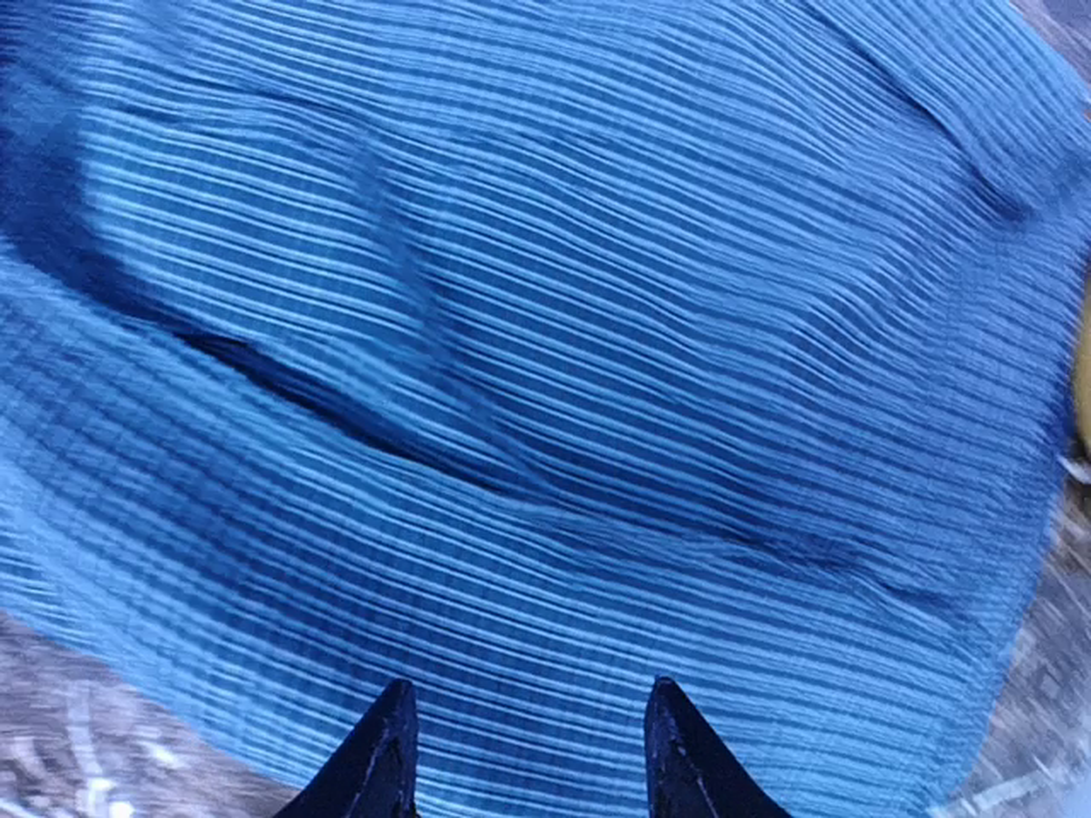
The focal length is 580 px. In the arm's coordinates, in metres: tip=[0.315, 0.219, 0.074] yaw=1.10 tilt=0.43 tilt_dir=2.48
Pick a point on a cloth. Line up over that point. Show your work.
Cloth: at (517, 357)
Where the gripper would land: (517, 616)
Error right in the picture ≈ 0.001 m
Error up in the picture ≈ 0.064 m
Picture right, in the arm's axes = (cos(yaw), sin(yaw)) = (cos(1.10), sin(1.10)) = (0.454, 0.891)
Picture up, in the arm's axes = (-sin(yaw), cos(yaw)) = (-0.891, 0.454)
Move = error right * picture right + error up * picture up = 0.001 * (0.454, 0.891) + 0.064 * (-0.891, 0.454) = (-0.057, 0.030) m
Goal = tip + move = (0.315, 0.219) + (-0.057, 0.030) = (0.258, 0.249) m
Distance to move = sqrt((-0.057)^2 + 0.030^2) = 0.064 m
Lined up to begin with (within 0.02 m)? 0.064 >= 0.02, so no
